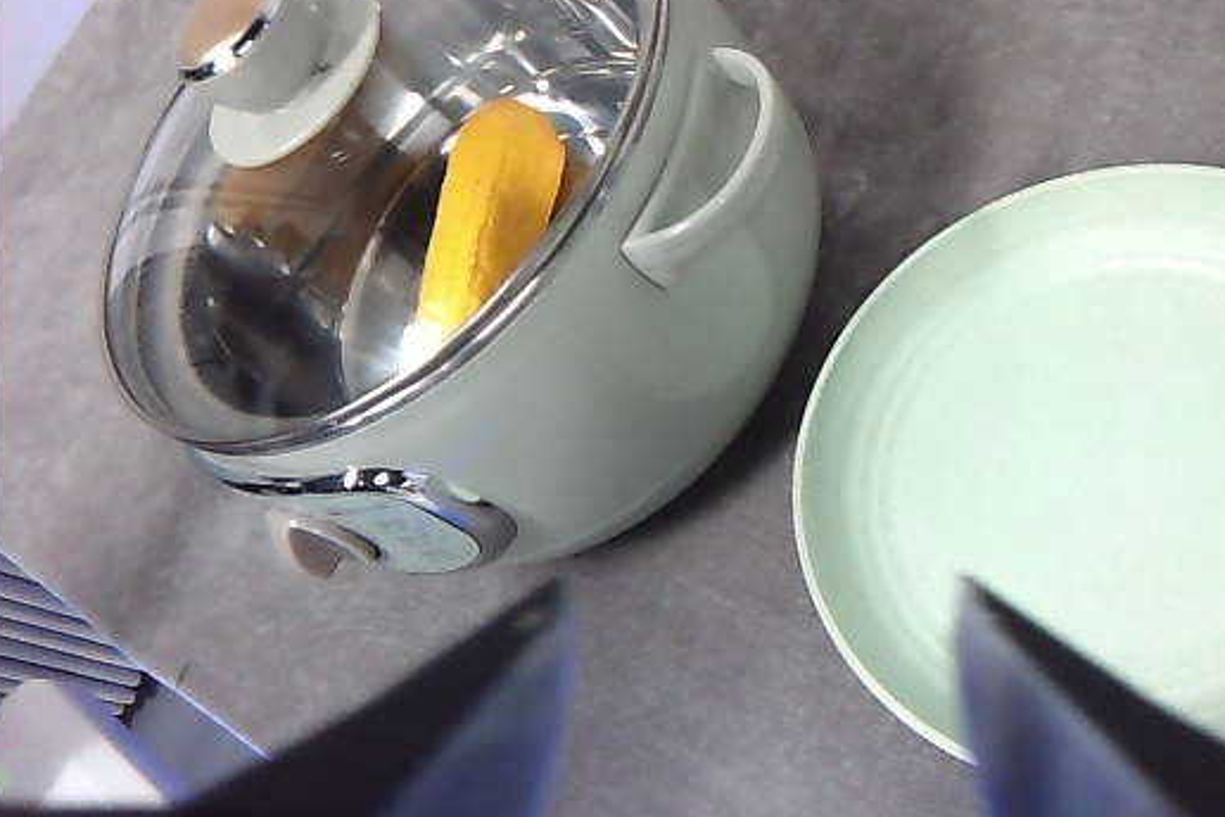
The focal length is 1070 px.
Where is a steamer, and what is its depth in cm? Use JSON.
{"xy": [582, 307], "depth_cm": 31.6}
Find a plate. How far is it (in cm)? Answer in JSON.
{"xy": [1150, 450], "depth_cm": 33.9}
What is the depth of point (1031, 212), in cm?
37.4
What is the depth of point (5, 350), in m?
0.717
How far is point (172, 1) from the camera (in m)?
0.828
